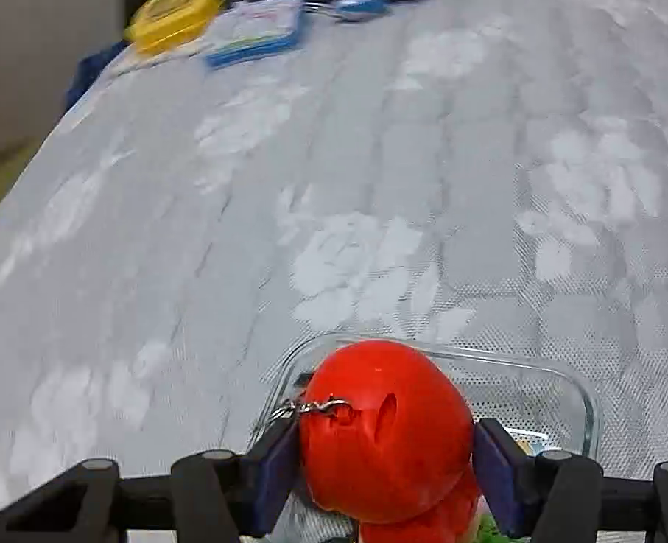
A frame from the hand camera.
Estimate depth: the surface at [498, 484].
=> 0.11 m.
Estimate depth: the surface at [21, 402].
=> 0.45 m.
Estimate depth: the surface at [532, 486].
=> 0.09 m.
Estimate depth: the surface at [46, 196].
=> 0.67 m.
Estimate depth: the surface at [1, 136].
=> 1.92 m.
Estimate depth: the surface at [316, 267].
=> 0.46 m.
